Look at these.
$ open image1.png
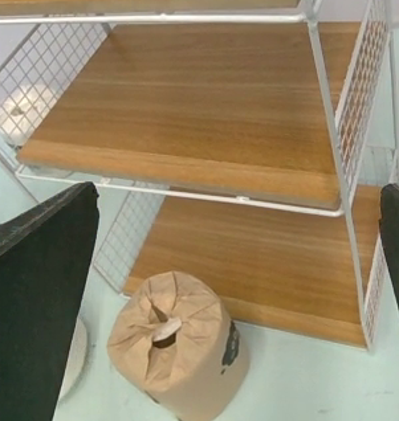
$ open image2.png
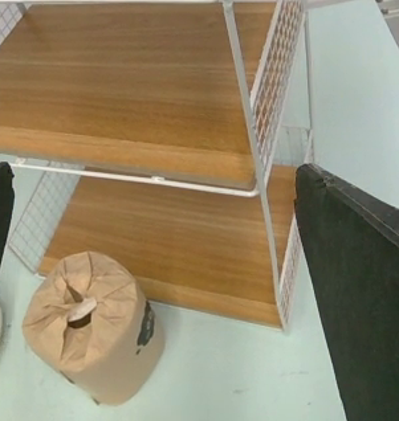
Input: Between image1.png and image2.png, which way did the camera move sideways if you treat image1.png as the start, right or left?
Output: right
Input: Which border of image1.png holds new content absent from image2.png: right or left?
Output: left
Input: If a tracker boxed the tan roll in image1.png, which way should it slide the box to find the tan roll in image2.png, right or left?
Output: left
